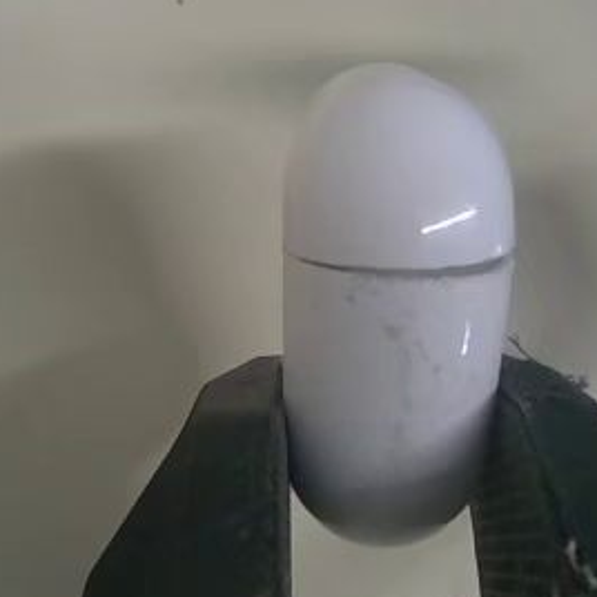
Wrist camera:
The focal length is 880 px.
i wonder if the earbud case is wider than 4 centimetres
(Y/N) Answer: N
What's the real length of the earbud case, longest dimension? Roughly is fine. Don't use digits. Answer: Four centimetres
